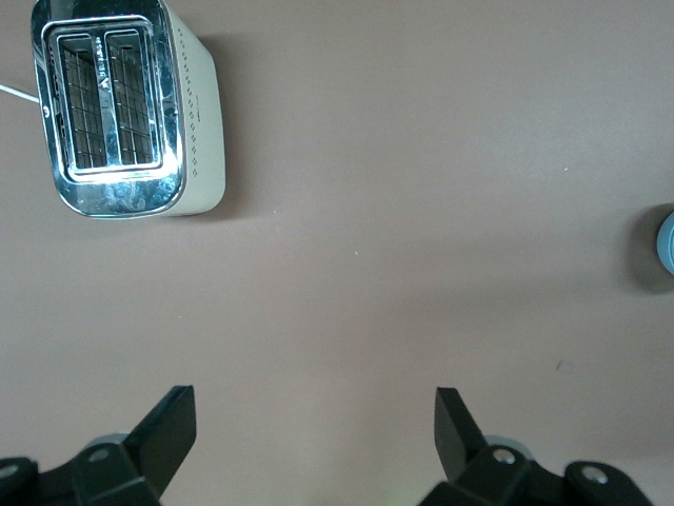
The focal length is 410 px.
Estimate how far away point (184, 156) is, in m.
0.450
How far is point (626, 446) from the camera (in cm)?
66.2
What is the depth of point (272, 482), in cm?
67.9
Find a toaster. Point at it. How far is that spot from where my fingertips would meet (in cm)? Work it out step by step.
Where the fingertips would meet: at (314, 412), depth: about 16.4 cm
Toaster: at (130, 95), depth: about 45.9 cm
Ahead = object depth - fingertip depth = 45.9 - 16.4 = 29.5 cm
Right of the fingertips: about -22.8 cm
Down from the fingertips: about -24.6 cm
Distance = sqrt(ahead^2 + right^2 + down^2) = sqrt(29.5^2 + (-22.8)^2 + (-24.6)^2) = 44.7 cm
